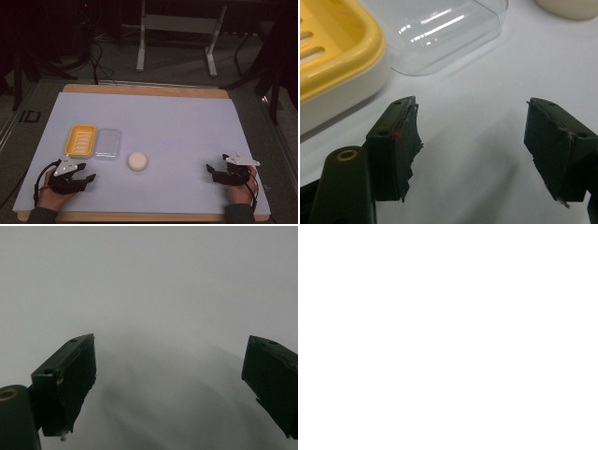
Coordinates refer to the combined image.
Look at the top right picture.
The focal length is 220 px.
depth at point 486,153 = 116mm.
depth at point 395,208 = 102mm.
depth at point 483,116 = 128mm.
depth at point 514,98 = 135mm.
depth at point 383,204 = 103mm.
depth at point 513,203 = 104mm.
